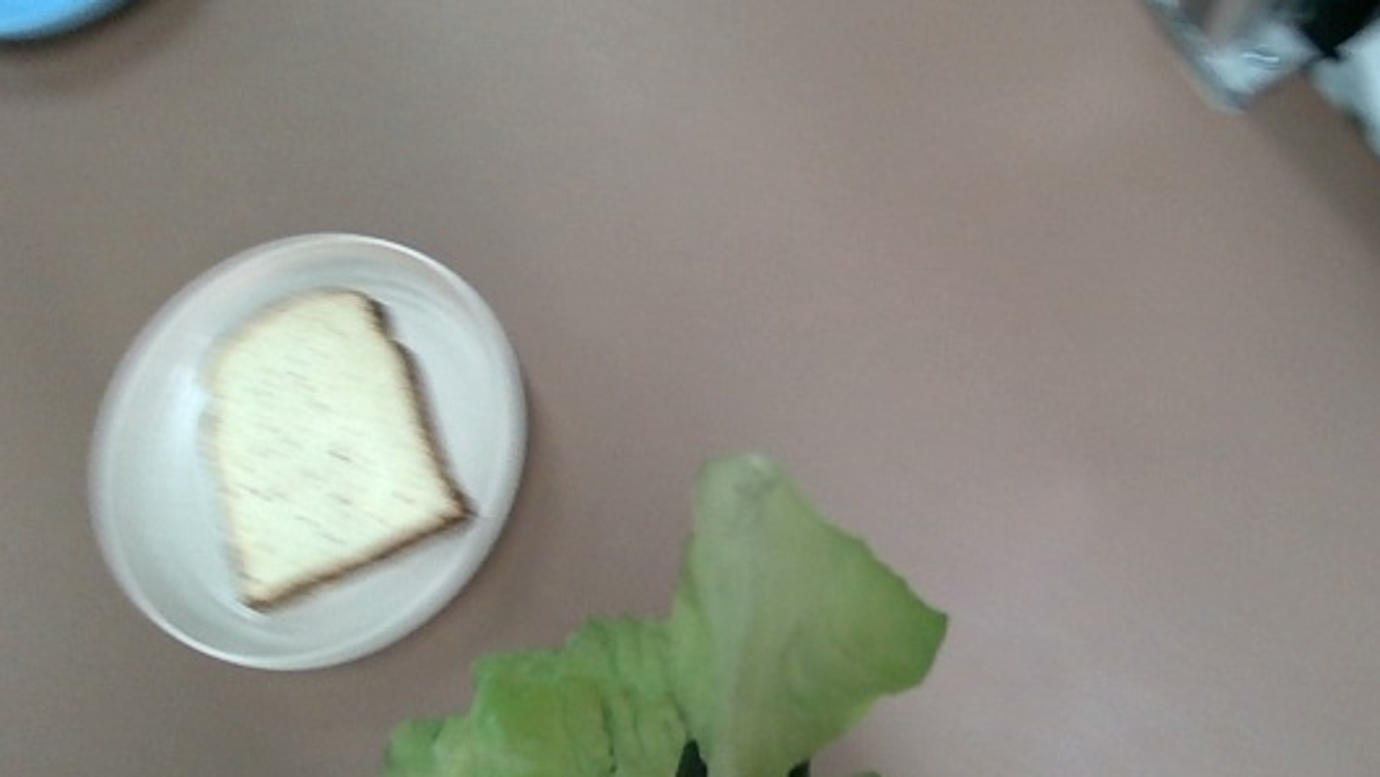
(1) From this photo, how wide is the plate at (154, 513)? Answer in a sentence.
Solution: The plate at (154, 513) is approximately 7.8 inches in width.
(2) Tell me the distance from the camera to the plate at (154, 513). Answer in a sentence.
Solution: In this image, the depth of the plate at (154, 513) is roughly 17.9 inches.
